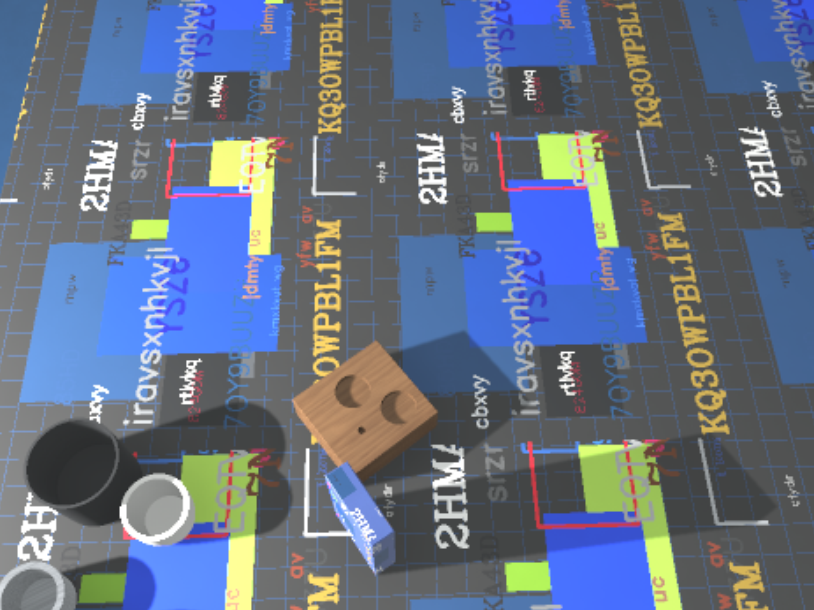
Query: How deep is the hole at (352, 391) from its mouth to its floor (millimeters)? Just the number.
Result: 6
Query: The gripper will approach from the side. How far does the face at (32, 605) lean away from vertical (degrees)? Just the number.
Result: 90
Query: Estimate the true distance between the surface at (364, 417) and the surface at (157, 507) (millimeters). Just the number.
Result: 178
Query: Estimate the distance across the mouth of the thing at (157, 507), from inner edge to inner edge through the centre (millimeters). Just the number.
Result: 43
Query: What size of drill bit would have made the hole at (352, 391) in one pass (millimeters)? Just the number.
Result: 29
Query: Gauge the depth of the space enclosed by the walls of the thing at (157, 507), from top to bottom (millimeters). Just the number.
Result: 36
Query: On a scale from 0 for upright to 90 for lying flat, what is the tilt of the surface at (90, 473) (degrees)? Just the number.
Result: 90
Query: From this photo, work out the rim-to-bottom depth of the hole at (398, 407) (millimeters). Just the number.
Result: 5
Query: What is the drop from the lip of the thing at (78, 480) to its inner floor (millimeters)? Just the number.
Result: 56
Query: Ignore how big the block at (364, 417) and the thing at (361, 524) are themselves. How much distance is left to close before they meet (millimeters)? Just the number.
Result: 11
